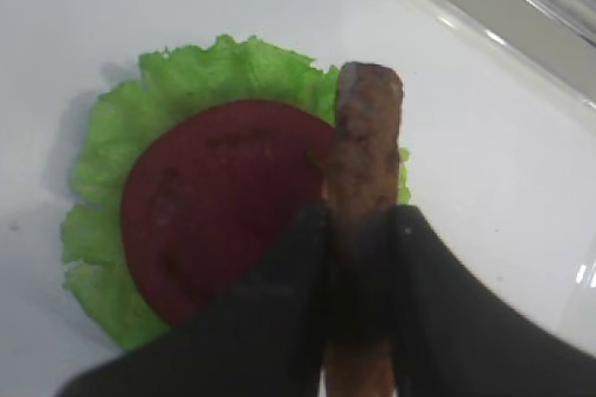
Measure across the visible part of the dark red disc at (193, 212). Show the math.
True size ≈ 7.4 cm
Endpoints: (130, 272), (300, 111)
Size in the image = √((300 − 130)² + (272 − 111)²) = 234 px
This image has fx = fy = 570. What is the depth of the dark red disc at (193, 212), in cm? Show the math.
Depth = focal length × true size / size in the image = 570 × 7.4 / 234 = 18.0 cm
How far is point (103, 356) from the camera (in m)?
0.20
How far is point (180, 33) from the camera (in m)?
0.22
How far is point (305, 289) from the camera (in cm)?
8.3
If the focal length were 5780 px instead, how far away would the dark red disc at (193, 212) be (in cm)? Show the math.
Depth = focal length × true size / size in the image = 5780 × 7.4 / 234 = 182.8 cm
